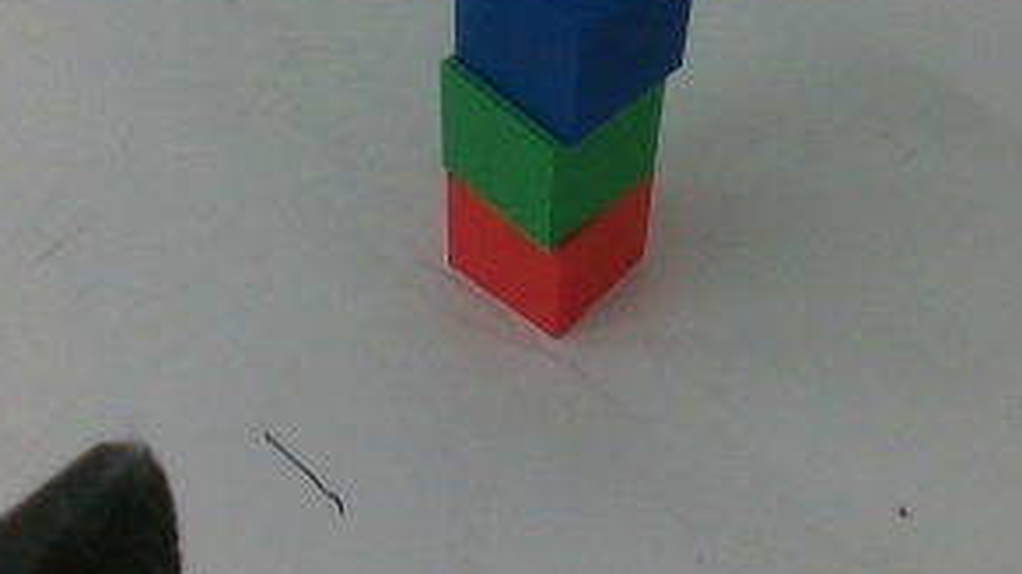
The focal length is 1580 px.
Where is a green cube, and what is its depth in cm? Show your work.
Pixel: (554, 183)
Opposite edges: (442, 144), (650, 172)
Size in pixels = sqrt((650 - 442)**2 + (172 - 144)**2) = 210 px
Actual size ~ 6.8 cm
Distance = focal length * actual size / size in pixels = 1580 * 6.8 / 210 = 51.2 cm
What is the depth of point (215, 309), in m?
0.542
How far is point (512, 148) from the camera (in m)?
0.482
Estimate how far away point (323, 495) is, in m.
0.501
